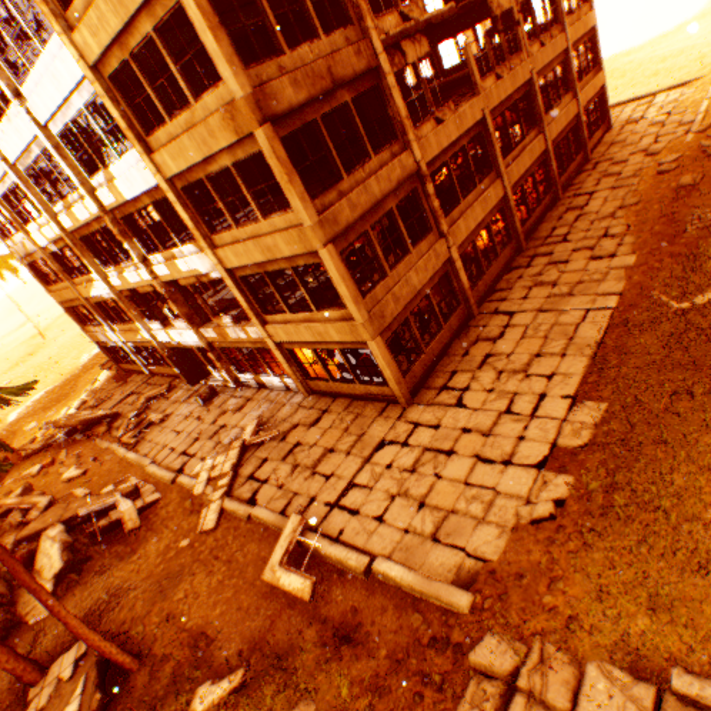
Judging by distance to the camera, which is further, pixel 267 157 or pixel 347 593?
pixel 267 157

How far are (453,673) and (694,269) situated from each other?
12.7 m

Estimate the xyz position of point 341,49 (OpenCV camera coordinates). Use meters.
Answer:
(-0.29, -8.03, 12.54)

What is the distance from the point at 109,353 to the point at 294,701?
2885cm

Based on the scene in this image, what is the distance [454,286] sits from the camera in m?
16.5

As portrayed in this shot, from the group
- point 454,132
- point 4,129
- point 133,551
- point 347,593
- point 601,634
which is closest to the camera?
point 601,634

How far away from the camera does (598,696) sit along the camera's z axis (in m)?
5.84

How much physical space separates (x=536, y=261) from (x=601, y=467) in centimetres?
1120

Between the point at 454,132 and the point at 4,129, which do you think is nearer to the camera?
the point at 454,132

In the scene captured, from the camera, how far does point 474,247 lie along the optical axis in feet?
57.3

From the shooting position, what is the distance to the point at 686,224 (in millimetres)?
15483

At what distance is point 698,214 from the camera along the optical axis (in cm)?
1503

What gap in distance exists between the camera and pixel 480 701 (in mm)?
6700

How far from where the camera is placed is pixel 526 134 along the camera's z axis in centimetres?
2028

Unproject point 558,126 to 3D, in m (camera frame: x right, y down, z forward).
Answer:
(10.06, -11.19, 22.30)

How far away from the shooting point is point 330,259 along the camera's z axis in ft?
40.1

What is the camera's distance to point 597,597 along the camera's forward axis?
7003mm

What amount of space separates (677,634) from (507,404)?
23.4 feet

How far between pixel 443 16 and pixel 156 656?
20.3 meters

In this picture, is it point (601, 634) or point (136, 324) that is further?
point (136, 324)

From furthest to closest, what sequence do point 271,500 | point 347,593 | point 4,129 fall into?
point 4,129 → point 271,500 → point 347,593

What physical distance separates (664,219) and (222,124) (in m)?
15.5

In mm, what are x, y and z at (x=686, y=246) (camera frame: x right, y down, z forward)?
(10954, -3588, 14484)
